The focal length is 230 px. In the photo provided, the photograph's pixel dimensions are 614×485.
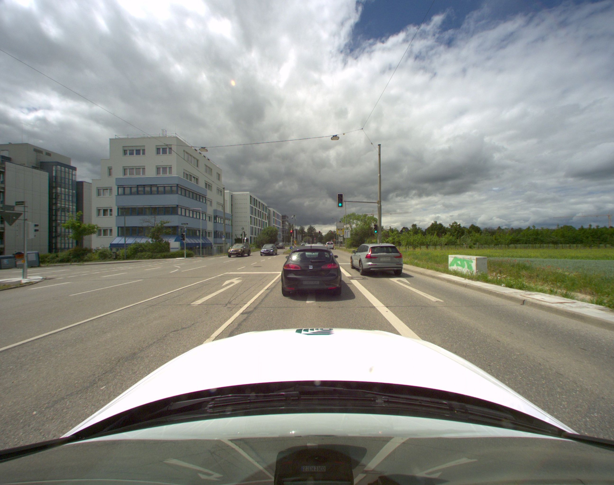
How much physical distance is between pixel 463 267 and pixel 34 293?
57.0 feet

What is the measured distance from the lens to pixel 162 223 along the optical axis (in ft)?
107

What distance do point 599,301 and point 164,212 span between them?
48.4 meters

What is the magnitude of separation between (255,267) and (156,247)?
77.6 feet

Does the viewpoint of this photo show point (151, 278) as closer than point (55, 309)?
No

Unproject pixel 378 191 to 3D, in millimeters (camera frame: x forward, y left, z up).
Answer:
(22109, -6486, 4713)

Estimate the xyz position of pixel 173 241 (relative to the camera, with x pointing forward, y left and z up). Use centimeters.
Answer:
(3947, 2364, -2)

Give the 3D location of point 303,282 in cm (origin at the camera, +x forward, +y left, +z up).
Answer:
(626, 22, -112)

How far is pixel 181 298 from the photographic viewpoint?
6.53m

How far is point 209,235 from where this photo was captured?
181ft

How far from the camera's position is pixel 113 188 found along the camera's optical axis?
137ft

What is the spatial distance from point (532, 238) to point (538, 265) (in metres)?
57.5

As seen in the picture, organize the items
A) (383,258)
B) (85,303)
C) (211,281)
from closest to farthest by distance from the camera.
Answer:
(85,303) < (211,281) < (383,258)

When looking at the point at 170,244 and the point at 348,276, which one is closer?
the point at 348,276

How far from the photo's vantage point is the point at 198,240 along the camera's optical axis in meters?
45.8

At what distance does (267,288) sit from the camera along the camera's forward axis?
763 centimetres

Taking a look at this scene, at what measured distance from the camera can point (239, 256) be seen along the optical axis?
28619 mm

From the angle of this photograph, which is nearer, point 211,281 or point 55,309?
point 55,309

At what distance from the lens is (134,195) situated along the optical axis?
40.6 m

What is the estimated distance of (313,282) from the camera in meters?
6.24

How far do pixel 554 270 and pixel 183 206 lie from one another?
4769cm

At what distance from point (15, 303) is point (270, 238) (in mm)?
53106

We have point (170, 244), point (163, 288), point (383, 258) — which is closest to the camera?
point (163, 288)
